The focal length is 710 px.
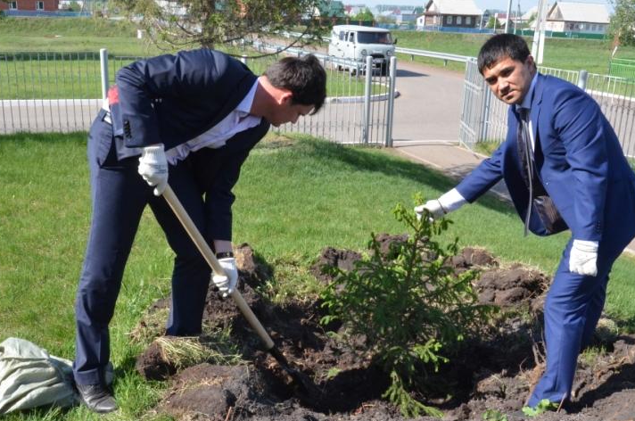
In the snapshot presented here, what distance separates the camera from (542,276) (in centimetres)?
541

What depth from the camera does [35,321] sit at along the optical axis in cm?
465

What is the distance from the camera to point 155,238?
6571 millimetres

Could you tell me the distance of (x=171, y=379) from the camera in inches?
148

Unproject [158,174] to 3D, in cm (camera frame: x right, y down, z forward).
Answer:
(-73, -16, 328)

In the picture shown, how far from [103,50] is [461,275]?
24.9 feet

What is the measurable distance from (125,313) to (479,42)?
56854 millimetres

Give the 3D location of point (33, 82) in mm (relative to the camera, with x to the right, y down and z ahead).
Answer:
(-4863, -2185, 12326)

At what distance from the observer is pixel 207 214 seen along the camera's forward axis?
393 cm

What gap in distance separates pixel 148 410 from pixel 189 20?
26.2ft

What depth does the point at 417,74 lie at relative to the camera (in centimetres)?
3320

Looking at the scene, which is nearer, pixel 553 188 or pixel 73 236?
pixel 553 188

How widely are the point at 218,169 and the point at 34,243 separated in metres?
3.06

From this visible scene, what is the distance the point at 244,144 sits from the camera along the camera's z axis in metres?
3.74

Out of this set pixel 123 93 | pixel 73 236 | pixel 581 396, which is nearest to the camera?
pixel 123 93

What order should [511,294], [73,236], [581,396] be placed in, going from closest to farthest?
[581,396], [511,294], [73,236]

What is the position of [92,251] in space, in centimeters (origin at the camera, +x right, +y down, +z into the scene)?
(-111, 20, 350)

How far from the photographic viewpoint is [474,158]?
46.8 feet

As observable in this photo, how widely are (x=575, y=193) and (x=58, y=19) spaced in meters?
53.3

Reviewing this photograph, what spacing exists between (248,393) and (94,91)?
506 inches

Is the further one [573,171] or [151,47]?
[151,47]

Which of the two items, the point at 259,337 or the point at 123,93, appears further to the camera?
the point at 259,337

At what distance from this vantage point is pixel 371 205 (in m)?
8.37
